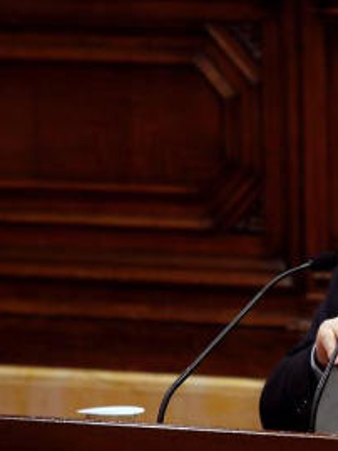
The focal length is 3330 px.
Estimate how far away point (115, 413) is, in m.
5.906
